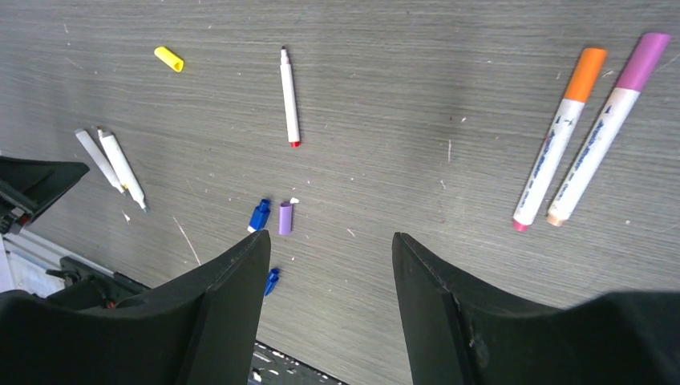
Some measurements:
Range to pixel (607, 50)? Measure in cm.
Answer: 20.6
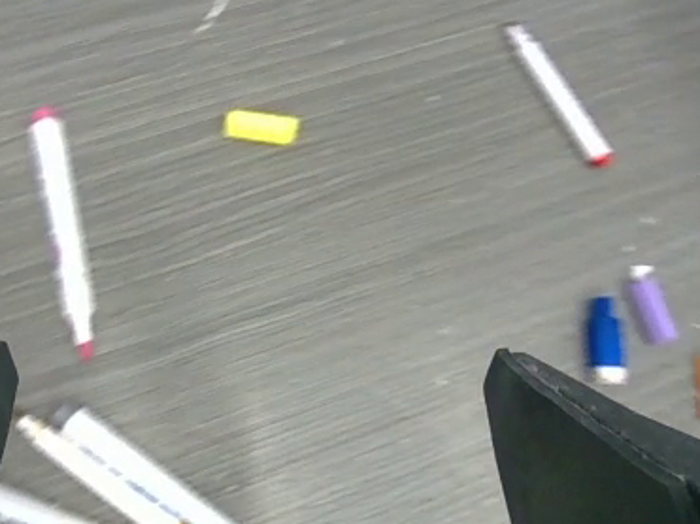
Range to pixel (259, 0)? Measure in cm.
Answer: 39.4
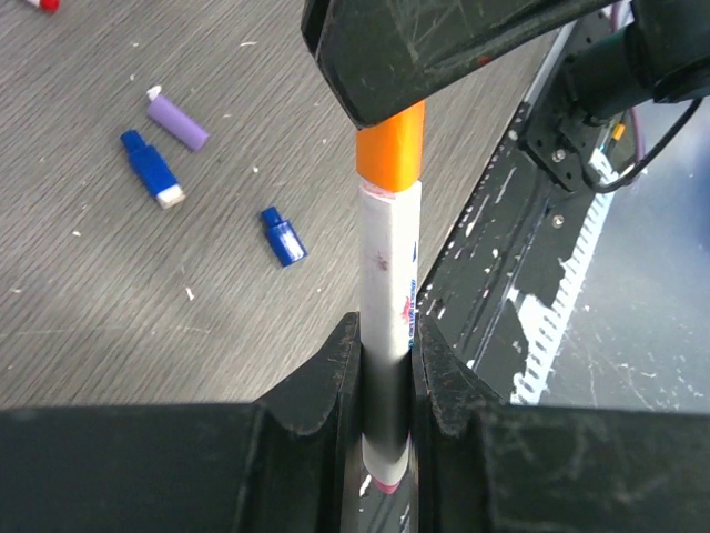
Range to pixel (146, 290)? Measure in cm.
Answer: 24.3
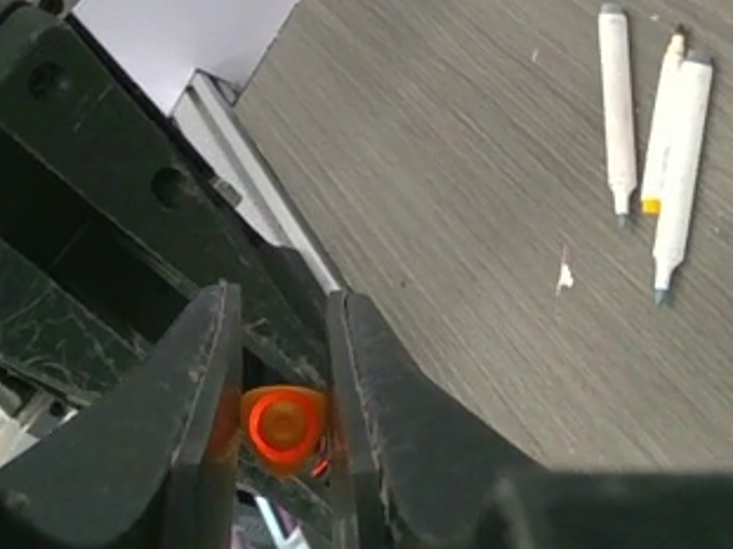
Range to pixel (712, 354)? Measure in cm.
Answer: 41.9
